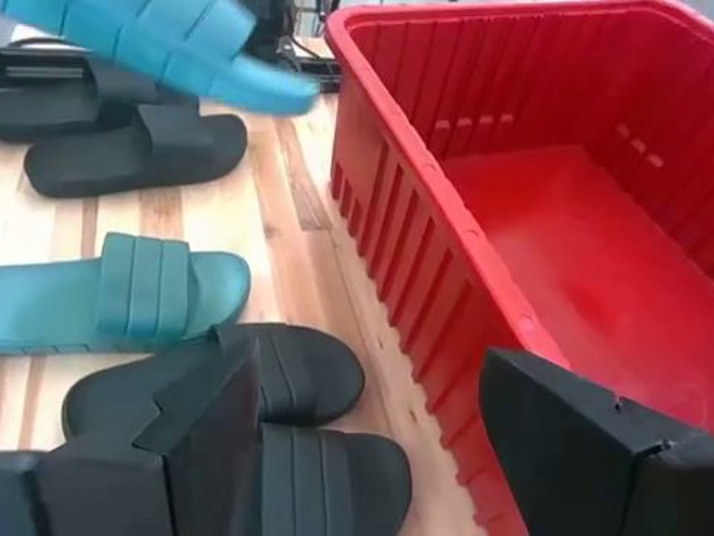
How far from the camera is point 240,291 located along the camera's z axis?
0.45m

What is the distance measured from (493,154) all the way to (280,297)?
39.2 cm

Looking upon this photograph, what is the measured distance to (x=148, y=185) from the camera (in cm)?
53.8

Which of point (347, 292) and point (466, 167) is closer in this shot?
point (347, 292)

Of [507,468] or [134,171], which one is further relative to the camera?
[134,171]

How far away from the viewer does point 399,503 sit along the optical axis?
36.1 centimetres

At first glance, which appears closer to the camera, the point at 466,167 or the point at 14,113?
the point at 14,113

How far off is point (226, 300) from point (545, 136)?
1.710 feet

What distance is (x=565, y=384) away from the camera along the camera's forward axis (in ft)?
0.27

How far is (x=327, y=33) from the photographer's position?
453 millimetres

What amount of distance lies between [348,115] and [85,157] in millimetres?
295

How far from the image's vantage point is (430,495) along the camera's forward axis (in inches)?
15.62

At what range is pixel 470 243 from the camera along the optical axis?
30.3 cm

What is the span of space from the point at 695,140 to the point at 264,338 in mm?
550

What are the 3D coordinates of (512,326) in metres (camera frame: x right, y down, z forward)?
(0.085, 0.032, 0.272)

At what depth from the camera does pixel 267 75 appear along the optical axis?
27.1 cm

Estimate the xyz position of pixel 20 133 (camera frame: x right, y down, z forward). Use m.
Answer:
(-0.395, -0.158, 0.533)

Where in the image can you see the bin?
(558, 194)
